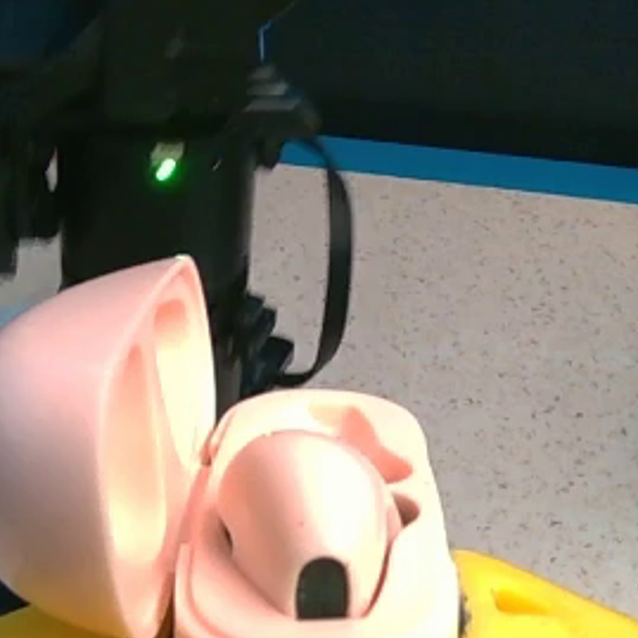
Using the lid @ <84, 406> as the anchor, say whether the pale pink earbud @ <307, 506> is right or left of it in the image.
right
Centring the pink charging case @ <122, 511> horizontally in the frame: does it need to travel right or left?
right
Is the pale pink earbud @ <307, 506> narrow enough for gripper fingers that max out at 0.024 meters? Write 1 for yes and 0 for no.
1
